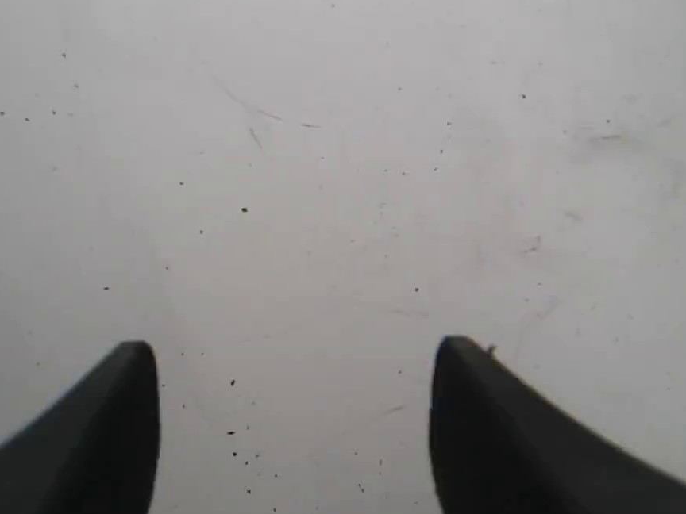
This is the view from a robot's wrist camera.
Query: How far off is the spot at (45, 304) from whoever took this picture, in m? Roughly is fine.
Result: 0.24 meters
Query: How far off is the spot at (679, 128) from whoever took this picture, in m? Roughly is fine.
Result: 0.26 meters
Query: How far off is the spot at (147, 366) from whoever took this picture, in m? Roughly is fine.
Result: 0.11 meters
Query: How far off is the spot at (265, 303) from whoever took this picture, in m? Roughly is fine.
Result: 0.25 meters
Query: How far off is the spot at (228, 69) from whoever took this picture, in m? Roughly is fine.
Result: 0.23 meters
